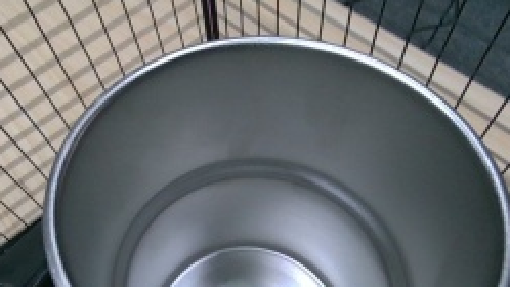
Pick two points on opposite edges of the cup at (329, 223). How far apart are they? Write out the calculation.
True span ~ 6.7 cm
Opposite edges: (55, 284), (503, 185)
Span in pixels = sqrt((503 - 55)**2 + (284 - 185)**2) = 459 px
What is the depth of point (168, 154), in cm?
9.7
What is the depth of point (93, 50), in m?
0.326
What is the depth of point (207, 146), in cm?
10.1
